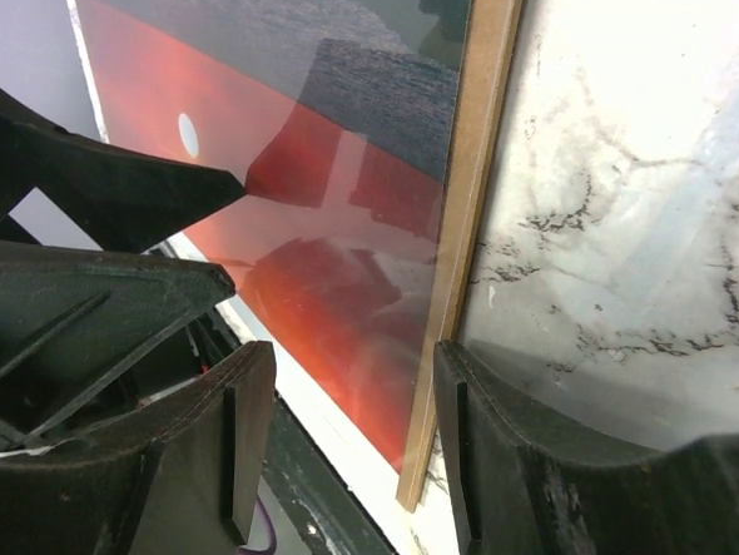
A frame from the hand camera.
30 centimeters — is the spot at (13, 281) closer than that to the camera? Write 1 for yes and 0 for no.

1

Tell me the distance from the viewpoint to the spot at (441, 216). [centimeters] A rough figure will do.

Close to 13 centimeters.

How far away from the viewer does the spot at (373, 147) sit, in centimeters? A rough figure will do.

Roughly 15 centimeters from the viewpoint.

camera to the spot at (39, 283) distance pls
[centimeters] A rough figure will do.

The spot at (39, 283) sits about 15 centimeters away.

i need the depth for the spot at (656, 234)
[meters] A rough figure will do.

Maybe 0.09 meters.

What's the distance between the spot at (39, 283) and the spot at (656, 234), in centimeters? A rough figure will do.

Somewhere around 17 centimeters.

